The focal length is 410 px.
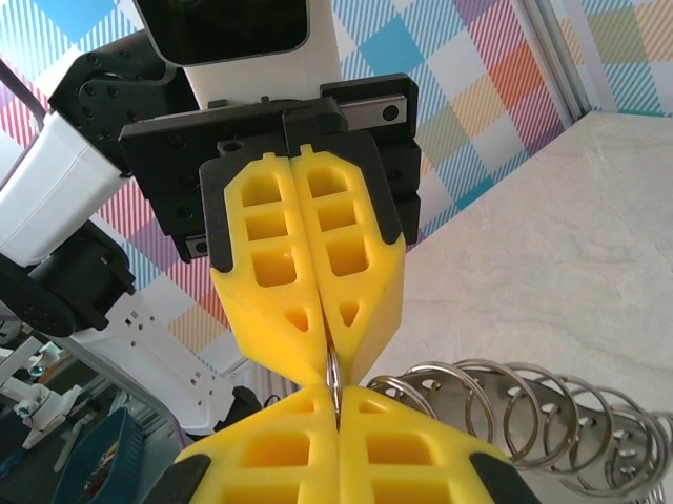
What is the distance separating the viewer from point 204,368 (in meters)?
0.52

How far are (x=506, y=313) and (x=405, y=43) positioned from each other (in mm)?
479

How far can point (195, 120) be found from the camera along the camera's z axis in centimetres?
12.9

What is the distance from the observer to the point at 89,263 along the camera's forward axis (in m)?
0.40

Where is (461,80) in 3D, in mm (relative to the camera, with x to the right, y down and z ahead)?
(235, -314, 744)

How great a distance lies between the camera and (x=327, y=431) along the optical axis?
7.1 cm

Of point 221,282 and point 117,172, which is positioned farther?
point 117,172

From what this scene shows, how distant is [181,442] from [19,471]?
1224 millimetres

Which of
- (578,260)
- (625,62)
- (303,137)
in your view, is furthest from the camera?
(625,62)

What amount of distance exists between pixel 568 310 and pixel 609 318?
0.04 metres

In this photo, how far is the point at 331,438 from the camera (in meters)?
0.07

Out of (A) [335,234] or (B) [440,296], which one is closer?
(A) [335,234]

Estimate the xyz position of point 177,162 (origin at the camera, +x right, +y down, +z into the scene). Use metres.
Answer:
(-0.050, -0.030, 0.134)

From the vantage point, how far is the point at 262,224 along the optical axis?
110 mm

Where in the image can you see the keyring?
[333,368]

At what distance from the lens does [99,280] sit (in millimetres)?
401

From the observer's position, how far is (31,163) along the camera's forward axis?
27.7 cm

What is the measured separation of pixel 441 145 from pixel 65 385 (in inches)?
52.97
